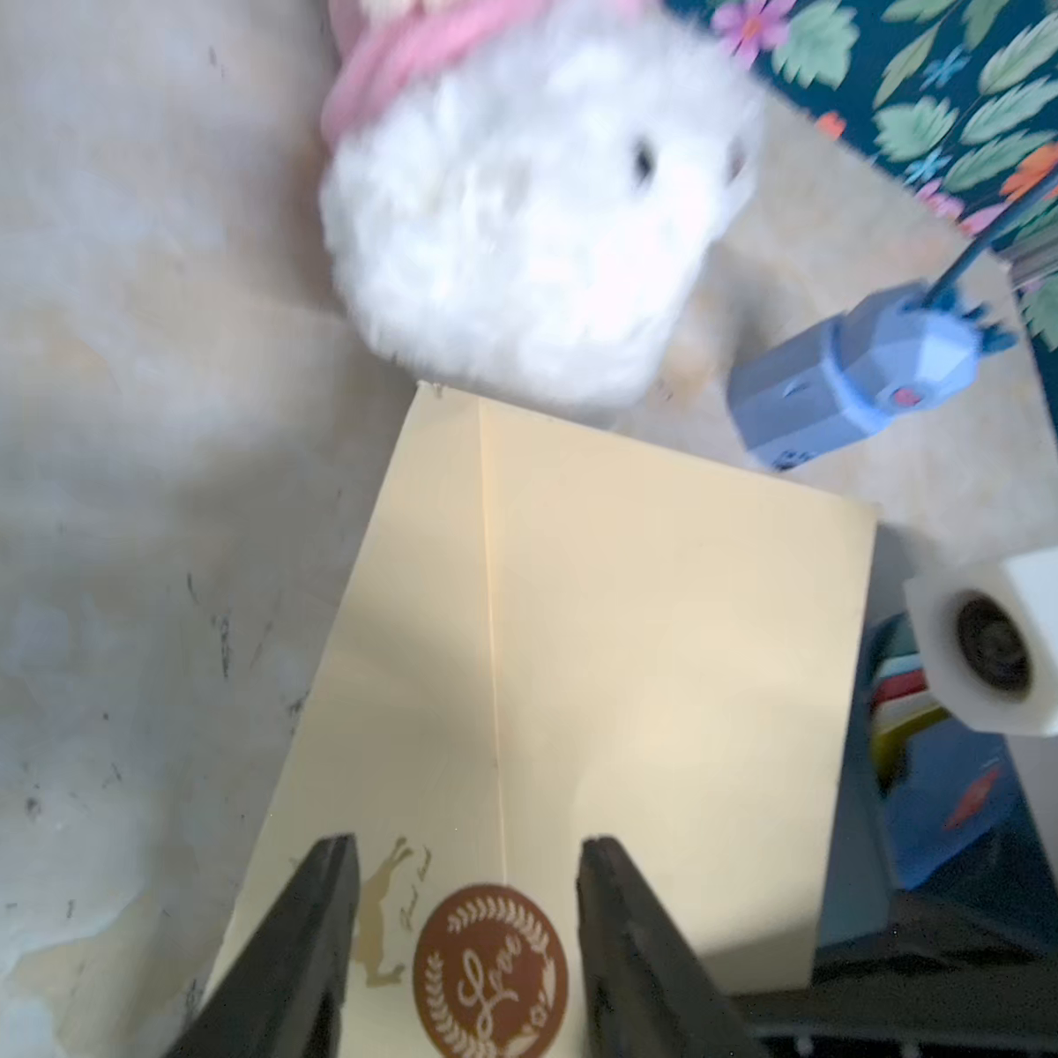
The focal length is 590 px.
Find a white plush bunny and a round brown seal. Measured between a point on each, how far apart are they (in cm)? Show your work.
White plush bunny: pixel (541, 134), depth ≈ 14.7 cm
Round brown seal: pixel (465, 979), depth ≈ 10.6 cm
Gap in the image plane ≈ 16.9 cm
Depth gap = 14.7 - 10.6 = 4.1 cm
Straight-line distance = sqrt(gap in the image plane^2 + depth gap^2) = sqrt(16.9^2 + 4.1^2) = 17.4 cm
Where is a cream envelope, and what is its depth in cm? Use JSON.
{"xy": [588, 663], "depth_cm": 12.7}
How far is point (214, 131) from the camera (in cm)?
20.7
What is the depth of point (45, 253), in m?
0.172
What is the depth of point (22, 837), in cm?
14.1
